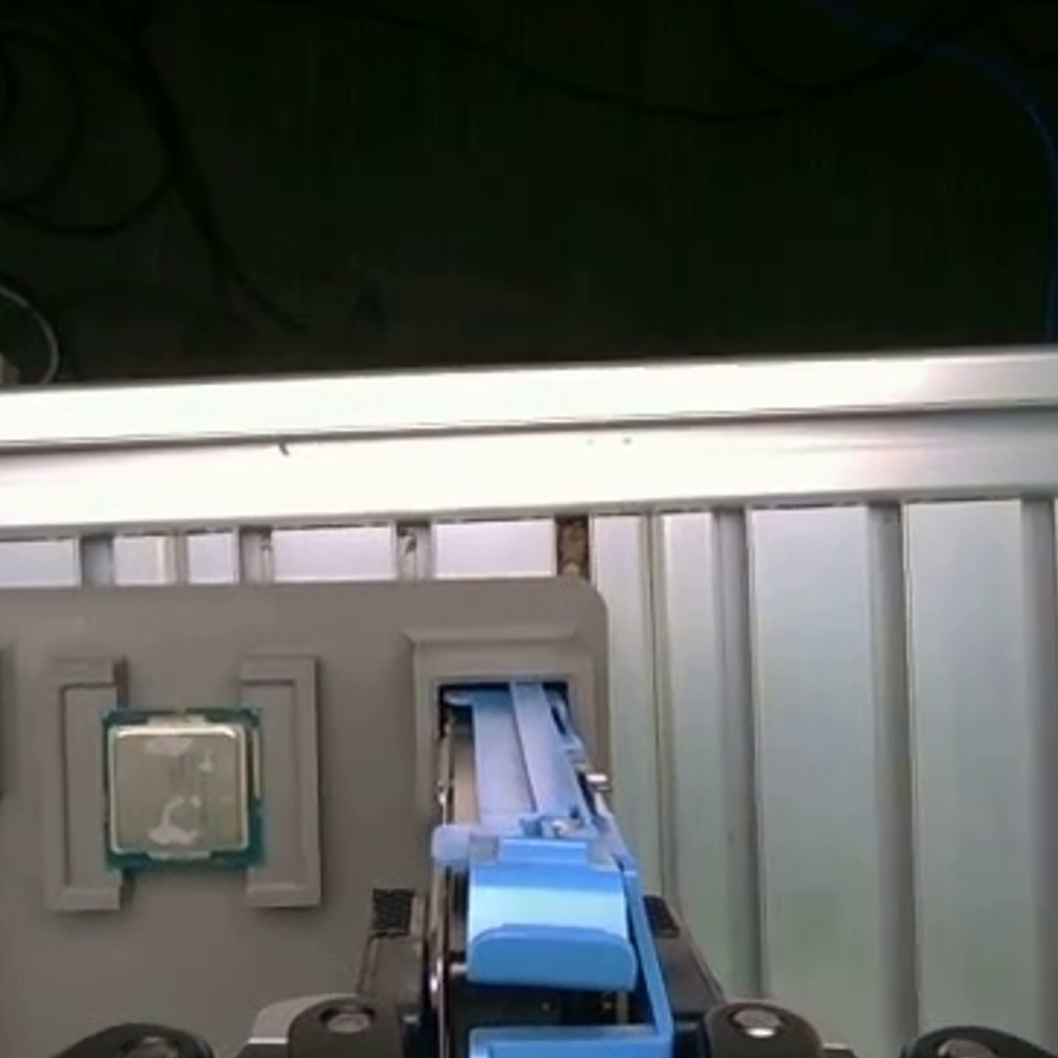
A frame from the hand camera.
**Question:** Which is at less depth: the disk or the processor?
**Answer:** the disk

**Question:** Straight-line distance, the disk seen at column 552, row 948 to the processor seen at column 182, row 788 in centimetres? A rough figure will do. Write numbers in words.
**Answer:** seventeen centimetres

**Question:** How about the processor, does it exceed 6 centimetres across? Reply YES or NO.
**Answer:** NO

